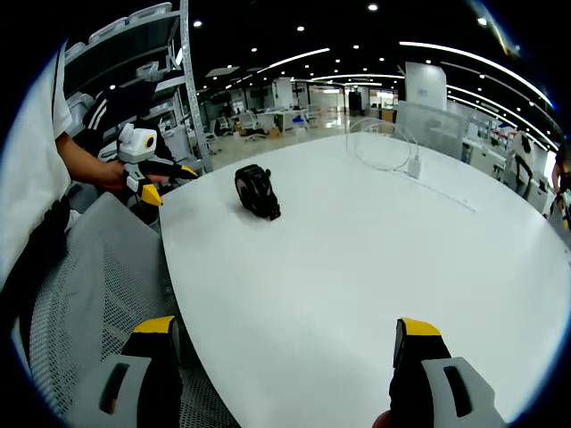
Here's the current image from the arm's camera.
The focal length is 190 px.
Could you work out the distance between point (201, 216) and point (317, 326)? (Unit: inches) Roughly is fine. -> Around 13 inches.
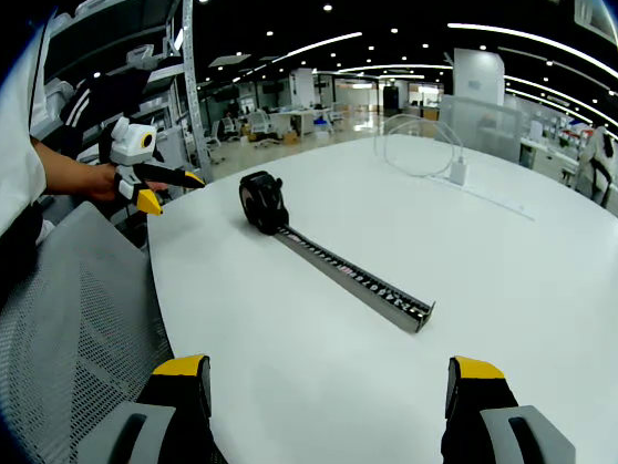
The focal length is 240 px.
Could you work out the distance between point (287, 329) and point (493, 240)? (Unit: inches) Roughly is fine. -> Around 12 inches.
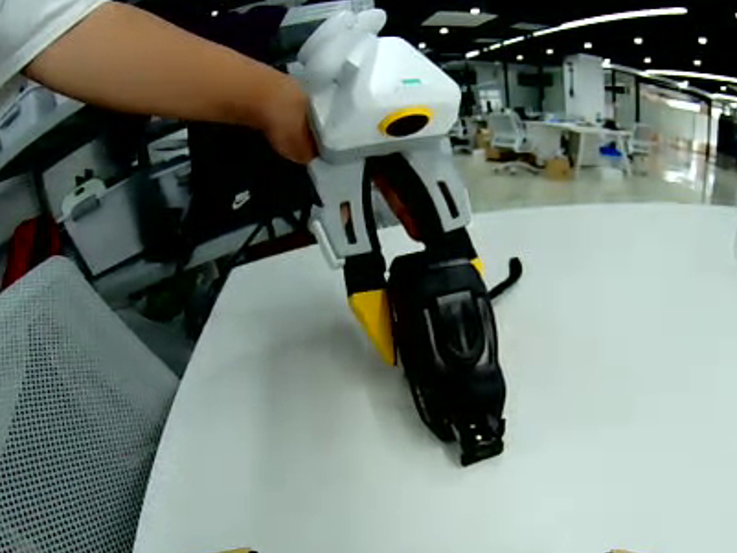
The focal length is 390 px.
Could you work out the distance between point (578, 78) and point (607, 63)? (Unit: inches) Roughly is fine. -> Around 21 inches.
